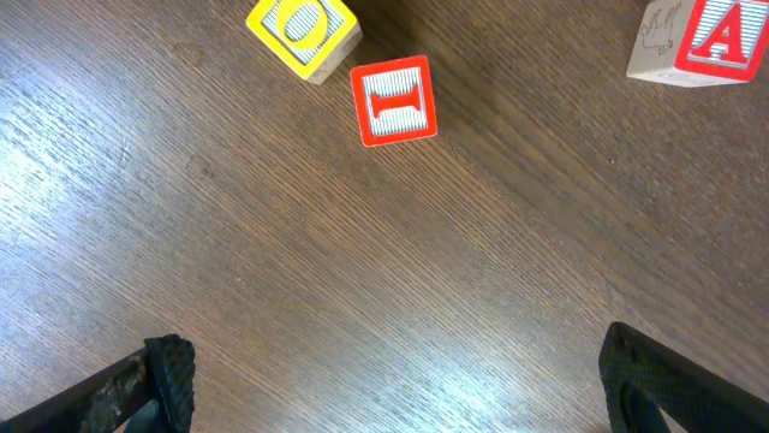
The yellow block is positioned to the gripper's left.
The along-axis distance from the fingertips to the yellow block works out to 8.8 centimetres.
